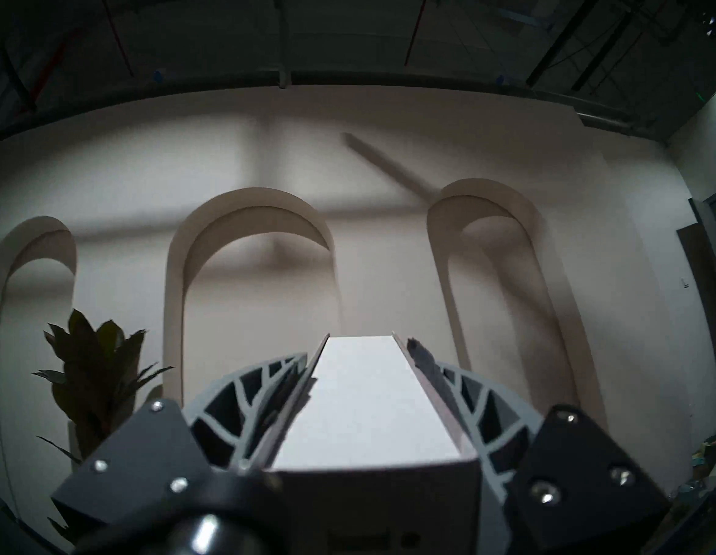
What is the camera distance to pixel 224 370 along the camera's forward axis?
1.381 metres

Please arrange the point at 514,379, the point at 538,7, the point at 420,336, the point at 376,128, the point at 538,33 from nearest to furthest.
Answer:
the point at 420,336
the point at 514,379
the point at 376,128
the point at 538,7
the point at 538,33

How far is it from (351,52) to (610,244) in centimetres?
336.9

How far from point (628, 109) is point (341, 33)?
3.247 metres

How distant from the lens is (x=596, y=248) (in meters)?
1.657

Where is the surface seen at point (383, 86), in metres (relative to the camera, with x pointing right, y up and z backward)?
(0.174, 1.288, -1.908)

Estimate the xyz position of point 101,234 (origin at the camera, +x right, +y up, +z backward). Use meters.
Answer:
(-1.283, 0.216, -1.328)

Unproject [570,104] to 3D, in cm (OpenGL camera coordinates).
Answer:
(192.4, 156.4, -232.0)

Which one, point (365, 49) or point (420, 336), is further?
point (365, 49)

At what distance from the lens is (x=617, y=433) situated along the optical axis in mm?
1277

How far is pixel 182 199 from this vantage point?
1.446 meters

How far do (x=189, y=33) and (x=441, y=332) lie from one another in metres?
3.856

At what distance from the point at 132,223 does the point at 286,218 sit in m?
0.788

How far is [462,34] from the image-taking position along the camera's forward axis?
125.97 inches

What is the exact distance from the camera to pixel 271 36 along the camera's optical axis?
2.932 m

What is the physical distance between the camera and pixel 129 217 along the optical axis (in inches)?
54.22

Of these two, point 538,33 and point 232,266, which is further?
point 538,33

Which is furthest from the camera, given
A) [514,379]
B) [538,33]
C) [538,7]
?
[538,33]

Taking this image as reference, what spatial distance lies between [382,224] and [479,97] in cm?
136.4

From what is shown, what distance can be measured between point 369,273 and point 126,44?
150.40 inches

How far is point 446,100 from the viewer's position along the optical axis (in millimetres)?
1937

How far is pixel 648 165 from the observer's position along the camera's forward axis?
2.428m

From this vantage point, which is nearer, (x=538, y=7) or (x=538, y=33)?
(x=538, y=7)
